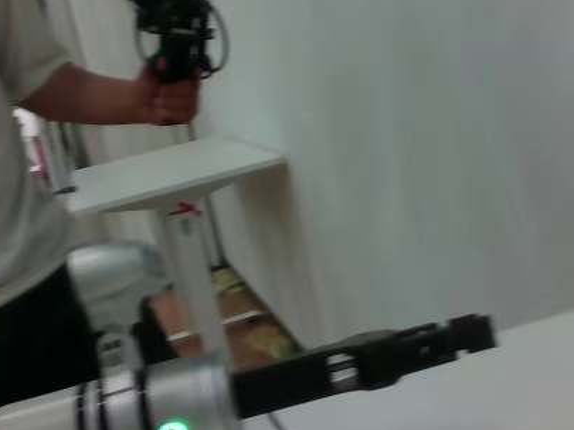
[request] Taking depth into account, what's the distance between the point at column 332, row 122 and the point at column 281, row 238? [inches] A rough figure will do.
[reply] Roughly 27 inches.
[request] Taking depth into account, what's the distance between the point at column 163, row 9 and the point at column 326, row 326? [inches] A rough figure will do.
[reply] Roughly 43 inches.
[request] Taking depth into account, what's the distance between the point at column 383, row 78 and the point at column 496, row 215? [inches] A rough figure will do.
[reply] Roughly 13 inches.
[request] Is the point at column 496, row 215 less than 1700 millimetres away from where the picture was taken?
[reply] Yes.
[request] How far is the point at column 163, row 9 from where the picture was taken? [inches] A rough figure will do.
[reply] Roughly 42 inches.
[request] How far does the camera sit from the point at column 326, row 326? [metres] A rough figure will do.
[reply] Roughly 1.99 metres.
